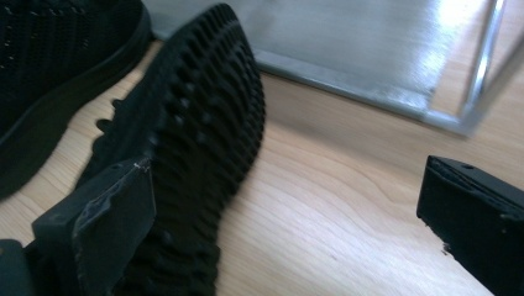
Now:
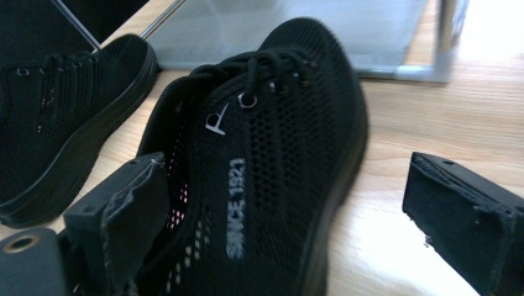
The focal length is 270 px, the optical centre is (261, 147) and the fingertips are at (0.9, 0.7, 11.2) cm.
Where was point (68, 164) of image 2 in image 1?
[31, 135]
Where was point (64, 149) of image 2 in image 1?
[28, 116]
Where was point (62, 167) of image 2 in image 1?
[23, 137]
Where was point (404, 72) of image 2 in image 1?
[431, 116]
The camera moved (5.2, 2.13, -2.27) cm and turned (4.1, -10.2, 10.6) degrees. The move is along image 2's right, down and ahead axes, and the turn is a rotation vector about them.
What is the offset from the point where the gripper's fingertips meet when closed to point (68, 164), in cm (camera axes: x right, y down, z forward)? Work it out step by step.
In image 1: (31, 135)
Lens distortion: small
Without the rotation = (31, 135) rotated by (-4.1, 10.2, -10.6) degrees = (106, 188)
Parallax in x = 106 - 68 = 38 px
Pixels from centre = 106 - 261 = -155 px
Depth = (focal length * move right - pixels from centre * move ahead) / parallax = (270 * 5.2 - (-155) * (-2.27)) / 38 = (1404 - 351.85) / 38 = 1052.15 / 38 = 27.7 cm
Right of the camera ≈ -20.1 cm
Down from the camera ≈ 1.8 cm
From the fingertips = (right, down, depth) - fingertips = (-20.1, 1.8, 27.7) - (0.9, 0.7, 11.2) = (-21.0, 1.1, 16.5) cm
If I closed now, would that point be between the fingertips? no
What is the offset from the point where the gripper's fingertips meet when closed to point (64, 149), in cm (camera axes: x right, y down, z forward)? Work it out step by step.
In image 1: (28, 116)
Lens distortion: small
Without the rotation = (28, 116) rotated by (-4.1, 10.2, -10.6) degrees = (101, 172)
Parallax in x = 101 - 64 = 37 px
Pixels from centre = 101 - 261 = -160 px
Depth = (focal length * move right - pixels from centre * move ahead) / parallax = (270 * 5.2 - (-160) * (-2.27)) / 37 = (1404 - 363.2) / 37 = 1040.8 / 37 = 28.1 cm
Right of the camera ≈ -20.7 cm
Down from the camera ≈ 0.2 cm
From the fingertips = (right, down, depth) - fingertips = (-20.7, 0.2, 28.1) - (0.9, 0.7, 11.2) = (-21.6, -0.5, 16.9) cm
If I closed now, would that point be between the fingertips? no
